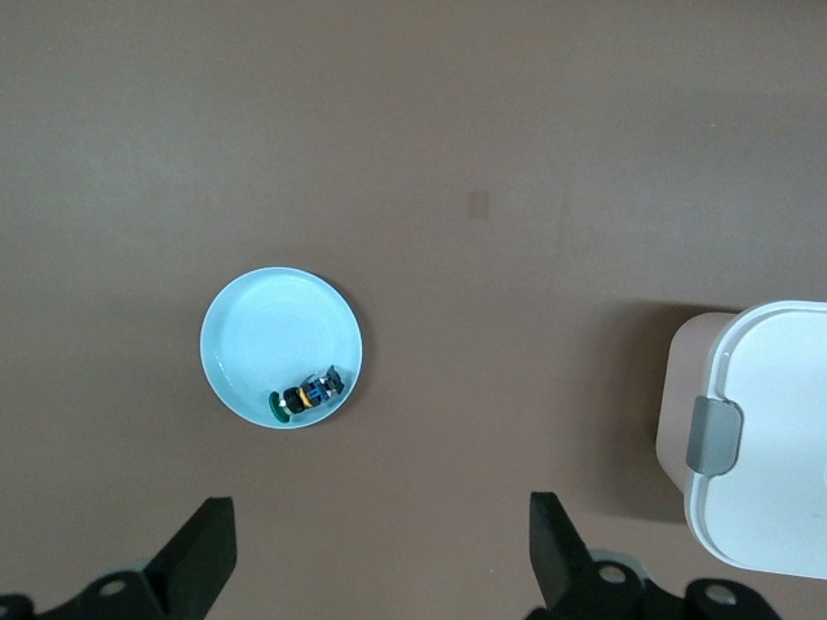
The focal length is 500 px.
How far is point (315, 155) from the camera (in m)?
0.553
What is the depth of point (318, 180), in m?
0.556
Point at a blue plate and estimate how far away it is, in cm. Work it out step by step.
Position in the image: (277, 326)
Edge pixels: (200, 348), (361, 348)
Size in the image = 361 - 200 = 161 px
True size ~ 18.4 cm
Depth = focal length * true size / size in the image = 500 * 18.4 / 161 = 57.1 cm
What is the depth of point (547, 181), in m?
0.545
